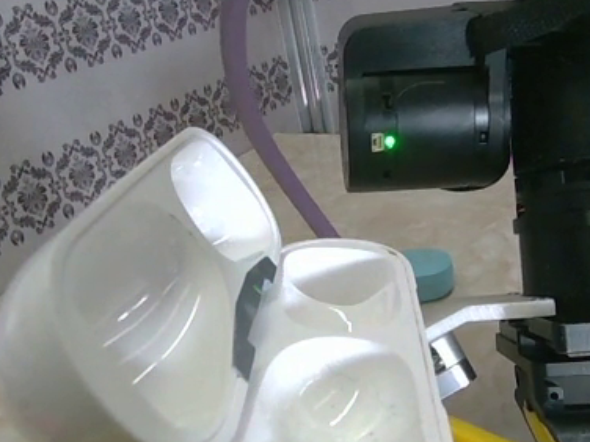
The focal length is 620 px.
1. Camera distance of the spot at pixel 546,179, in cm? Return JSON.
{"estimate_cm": 22.9}
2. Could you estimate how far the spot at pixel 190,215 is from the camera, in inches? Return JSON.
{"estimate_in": 3.2}
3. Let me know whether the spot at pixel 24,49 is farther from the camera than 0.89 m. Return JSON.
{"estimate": false}
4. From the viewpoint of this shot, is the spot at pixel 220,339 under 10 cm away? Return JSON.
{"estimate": true}
